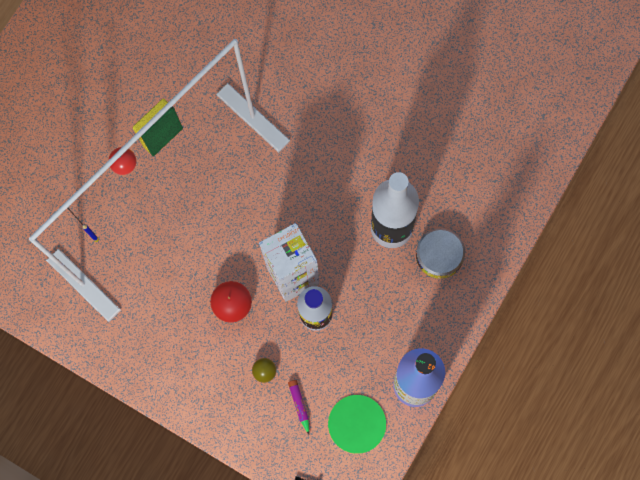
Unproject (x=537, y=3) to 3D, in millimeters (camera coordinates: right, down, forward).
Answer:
(406, -441, 2266)

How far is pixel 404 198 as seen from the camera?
6.362 feet

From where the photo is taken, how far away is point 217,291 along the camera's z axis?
2.10 meters

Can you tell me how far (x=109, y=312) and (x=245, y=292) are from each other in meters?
0.25

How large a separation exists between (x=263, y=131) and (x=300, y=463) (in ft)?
1.96

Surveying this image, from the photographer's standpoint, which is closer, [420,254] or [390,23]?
[420,254]

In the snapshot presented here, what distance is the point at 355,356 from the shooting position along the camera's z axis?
212.5cm

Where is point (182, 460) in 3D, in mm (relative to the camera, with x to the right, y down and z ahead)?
(-309, 495, 2727)

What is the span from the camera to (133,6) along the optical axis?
2284 millimetres

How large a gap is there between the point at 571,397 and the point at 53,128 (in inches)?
51.12

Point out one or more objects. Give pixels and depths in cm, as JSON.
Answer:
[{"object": "bottle", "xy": [418, 377], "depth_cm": 187.8}, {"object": "box", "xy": [290, 261], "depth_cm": 195.7}]

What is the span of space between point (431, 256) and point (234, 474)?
2.831 feet

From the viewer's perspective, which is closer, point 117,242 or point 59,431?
point 117,242

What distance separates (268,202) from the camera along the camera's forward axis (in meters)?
2.19

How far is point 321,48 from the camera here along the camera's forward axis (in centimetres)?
225.6

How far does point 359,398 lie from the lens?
2.10 meters

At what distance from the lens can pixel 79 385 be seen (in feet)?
9.09
